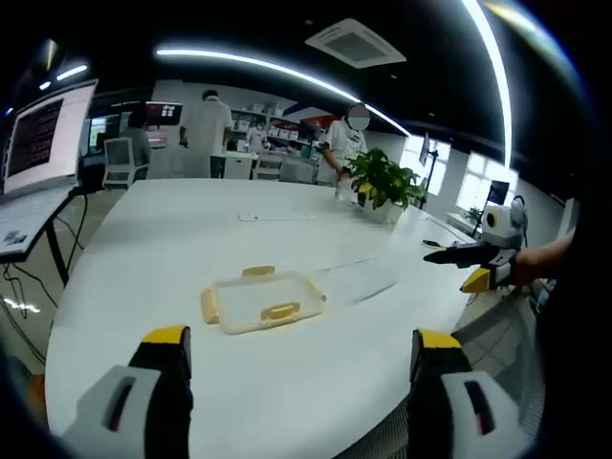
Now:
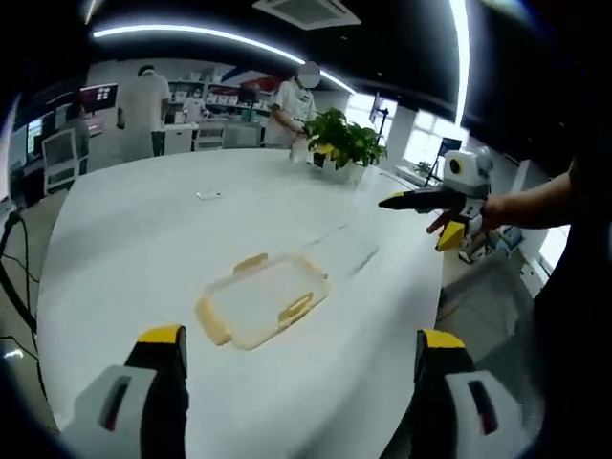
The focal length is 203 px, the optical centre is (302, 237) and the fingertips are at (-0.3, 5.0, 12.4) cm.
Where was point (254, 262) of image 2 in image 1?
[261, 272]
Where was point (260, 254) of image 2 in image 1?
[267, 266]
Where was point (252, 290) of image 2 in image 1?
[253, 293]
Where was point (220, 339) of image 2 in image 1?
[209, 319]
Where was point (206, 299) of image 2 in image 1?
[211, 291]
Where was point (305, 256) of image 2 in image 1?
[309, 279]
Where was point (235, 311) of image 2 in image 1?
[232, 305]
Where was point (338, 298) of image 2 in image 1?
[330, 318]
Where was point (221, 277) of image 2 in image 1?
[229, 278]
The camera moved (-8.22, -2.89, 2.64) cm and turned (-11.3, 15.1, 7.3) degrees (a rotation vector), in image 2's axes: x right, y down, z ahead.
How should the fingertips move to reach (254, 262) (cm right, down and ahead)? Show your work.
Same point in image 1: (261, 272)
Lens distortion: small
Without the rotation = (261, 272) rotated by (11.3, -15.1, -7.3) degrees = (205, 242)
Shift in x = 205 − 254 = -49 px
Pixels from centre = 205 − 302 = -97 px
Depth = (focal length × move right − pixels from centre × move ahead) ÷ shift = (203 × (-8.22) − (-97) × 2.64) ÷ (-49) = (-1668.66 − (-256.08)) ÷ (-49) = -1412.58 ÷ (-49) = 28.8 cm
Right of the camera ≈ -7.0 cm
Down from the camera ≈ 3.6 cm
Offset = (right, down, depth) − fingertips = (-7.0, 3.6, 28.8) − (-0.3, 5.0, 12.4) = (-6.7, -1.4, 16.4) cm
Between the fingers? no
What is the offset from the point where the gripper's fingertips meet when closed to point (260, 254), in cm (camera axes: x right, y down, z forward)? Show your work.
Same point in image 1: (267, 266)
Lens distortion: small
Without the rotation = (267, 266) rotated by (11.3, -15.1, -7.3) degrees = (210, 234)
Shift in x = 210 − 260 = -50 px
Pixels from centre = 210 − 302 = -92 px
Depth = (focal length × move right − pixels from centre × move ahead) ÷ shift = (203 × (-8.22) − (-92) × 2.64) ÷ (-50) = (-1668.66 − (-242.88)) ÷ (-50) = -1425.78 ÷ (-50) = 28.5 cm
Right of the camera ≈ -6.1 cm
Down from the camera ≈ 2.5 cm
Offset = (right, down, depth) − fingertips = (-6.1, 2.5, 28.5) − (-0.3, 5.0, 12.4) = (-5.8, -2.5, 16.1) cm
Between the fingers? no
